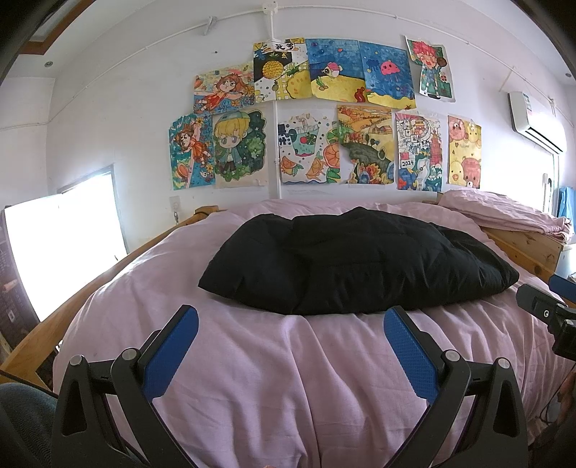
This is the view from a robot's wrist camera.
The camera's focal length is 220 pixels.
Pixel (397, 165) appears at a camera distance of 88.3 centimeters.
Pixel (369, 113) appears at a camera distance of 81.1 centimeters.
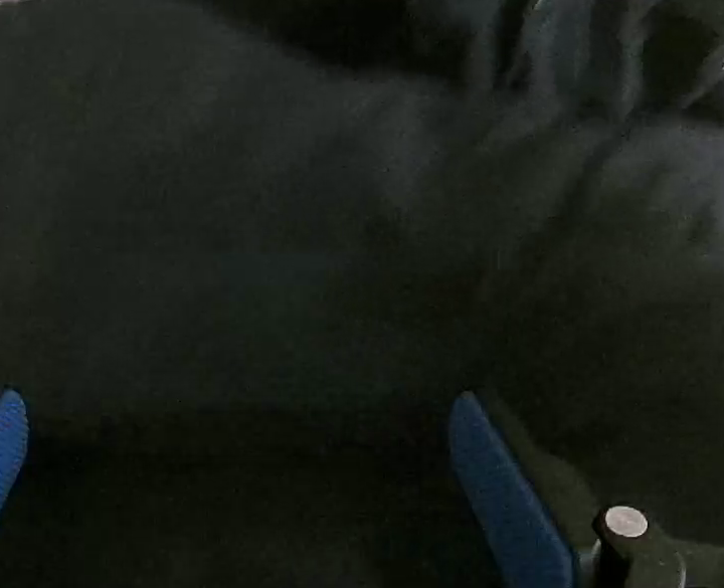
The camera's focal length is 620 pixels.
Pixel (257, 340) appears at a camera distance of 15.0 centimeters.
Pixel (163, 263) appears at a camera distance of 15.6 centimeters.
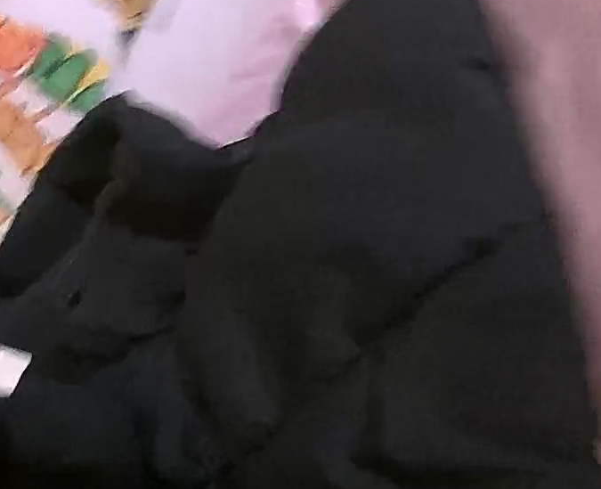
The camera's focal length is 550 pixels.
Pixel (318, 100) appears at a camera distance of 19.7 centimeters.
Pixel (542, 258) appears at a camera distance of 12.2 centimeters.
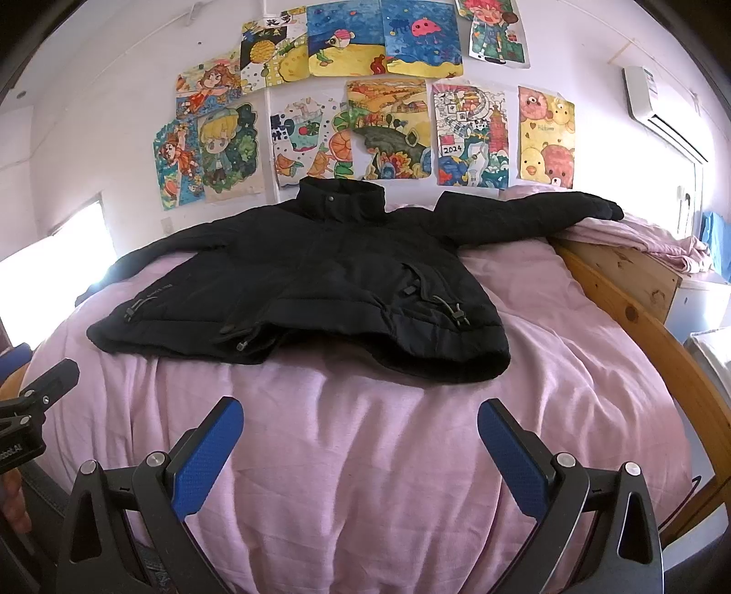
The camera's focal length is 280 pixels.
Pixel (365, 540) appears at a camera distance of 14.2 centimeters.
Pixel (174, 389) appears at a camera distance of 22.3 centimeters.
